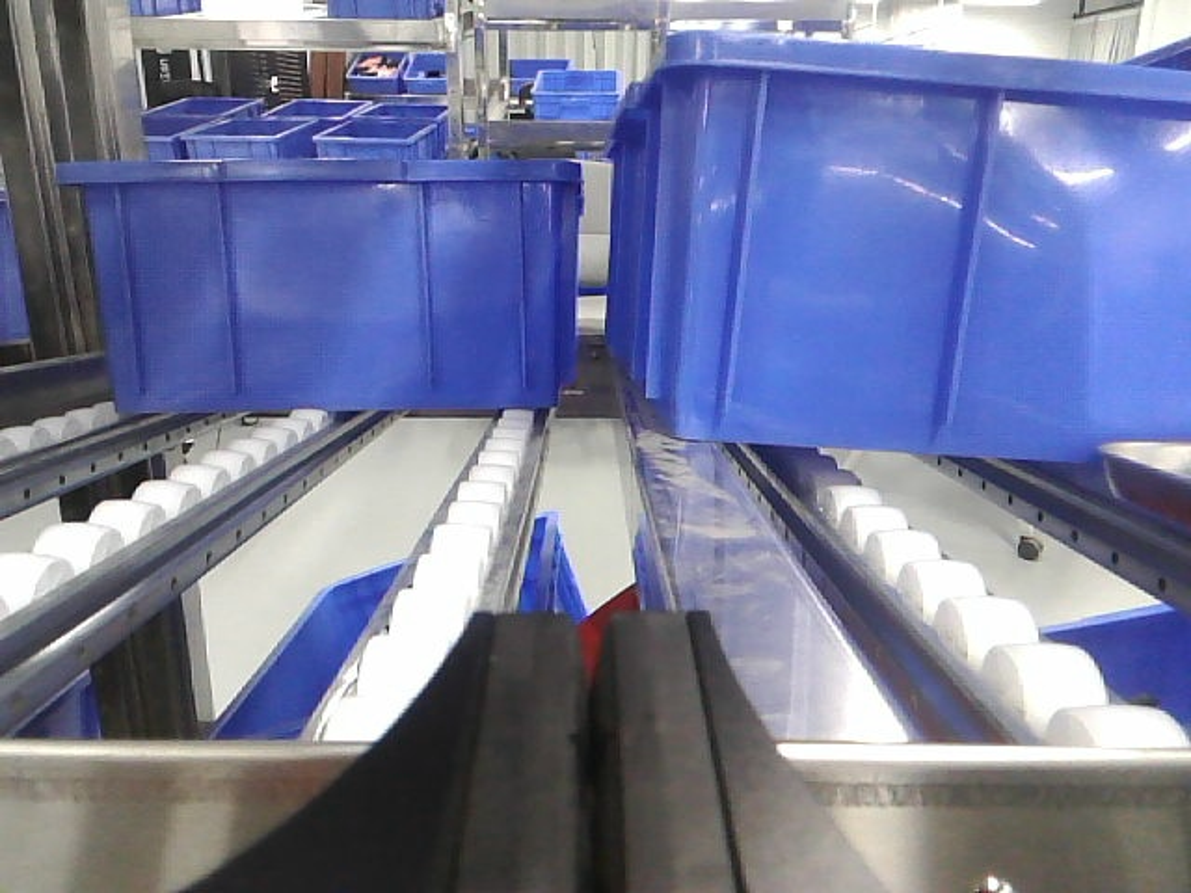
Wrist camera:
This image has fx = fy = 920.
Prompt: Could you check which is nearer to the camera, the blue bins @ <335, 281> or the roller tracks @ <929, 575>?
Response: It looks like the roller tracks is nearer.

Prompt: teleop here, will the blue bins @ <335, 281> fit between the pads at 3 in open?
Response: No.

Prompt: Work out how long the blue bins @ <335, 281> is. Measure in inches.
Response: 12.6 in end to end.

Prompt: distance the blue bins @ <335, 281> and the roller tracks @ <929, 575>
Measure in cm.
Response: About 43.1 cm, straight-line.

